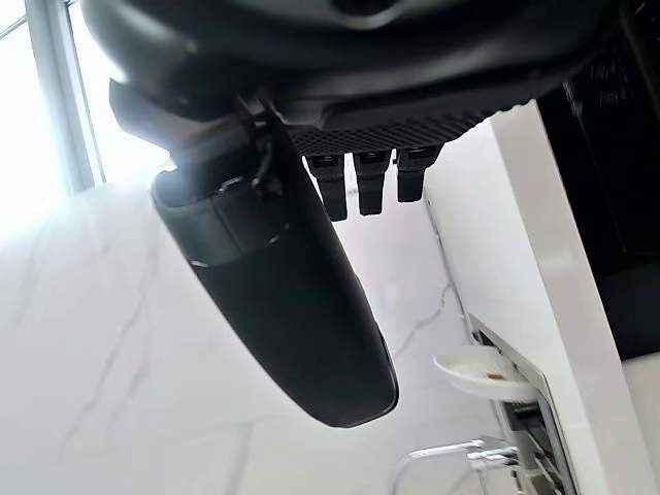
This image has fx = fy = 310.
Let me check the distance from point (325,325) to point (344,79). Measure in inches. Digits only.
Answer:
2.0
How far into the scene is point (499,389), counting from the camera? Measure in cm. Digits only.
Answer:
45.1
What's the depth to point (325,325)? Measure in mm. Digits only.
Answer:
73
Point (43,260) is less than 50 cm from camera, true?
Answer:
no
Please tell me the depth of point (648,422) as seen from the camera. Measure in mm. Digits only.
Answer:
279
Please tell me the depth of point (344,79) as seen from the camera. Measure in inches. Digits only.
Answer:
2.0
